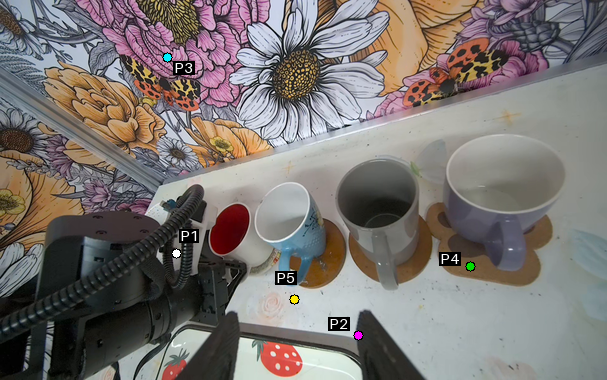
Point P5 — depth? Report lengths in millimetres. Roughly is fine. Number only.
331
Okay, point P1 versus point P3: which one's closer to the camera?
point P1
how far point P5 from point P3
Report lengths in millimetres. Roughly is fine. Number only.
484
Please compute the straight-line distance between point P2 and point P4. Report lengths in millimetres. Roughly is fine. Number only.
238
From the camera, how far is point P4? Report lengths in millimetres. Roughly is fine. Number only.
249
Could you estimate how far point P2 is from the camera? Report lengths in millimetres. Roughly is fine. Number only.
91
